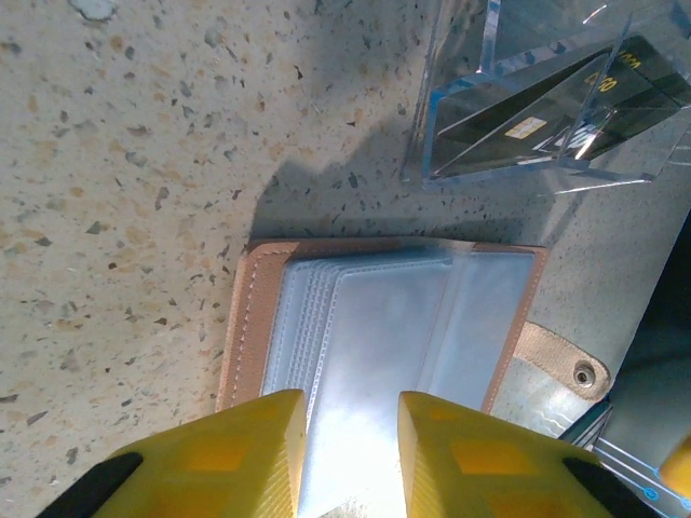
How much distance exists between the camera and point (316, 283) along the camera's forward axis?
11.1 cm

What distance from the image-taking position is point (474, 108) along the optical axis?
0.125 metres

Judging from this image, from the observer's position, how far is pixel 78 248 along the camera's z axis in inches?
3.18

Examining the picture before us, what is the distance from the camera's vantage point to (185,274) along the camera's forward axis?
0.321 feet

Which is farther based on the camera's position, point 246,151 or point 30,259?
point 246,151

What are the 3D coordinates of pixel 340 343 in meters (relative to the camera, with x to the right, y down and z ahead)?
(-0.001, 0.025, 0.121)

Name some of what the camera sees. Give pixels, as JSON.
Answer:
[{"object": "clear plastic box", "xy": [541, 108]}]

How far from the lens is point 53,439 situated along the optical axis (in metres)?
0.090

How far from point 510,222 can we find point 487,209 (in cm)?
2.6

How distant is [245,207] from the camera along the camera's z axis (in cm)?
10.2

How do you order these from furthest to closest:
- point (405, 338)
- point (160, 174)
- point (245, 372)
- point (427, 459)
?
point (405, 338) → point (245, 372) → point (160, 174) → point (427, 459)

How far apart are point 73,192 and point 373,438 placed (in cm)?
12.5

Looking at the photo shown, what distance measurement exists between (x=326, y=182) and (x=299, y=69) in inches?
1.18

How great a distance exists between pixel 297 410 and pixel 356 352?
4.7 centimetres

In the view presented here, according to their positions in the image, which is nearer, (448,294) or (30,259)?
(30,259)

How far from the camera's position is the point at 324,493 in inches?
5.64

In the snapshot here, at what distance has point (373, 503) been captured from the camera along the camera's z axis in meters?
0.206

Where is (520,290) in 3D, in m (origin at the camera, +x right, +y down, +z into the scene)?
(0.083, 0.015, 0.199)
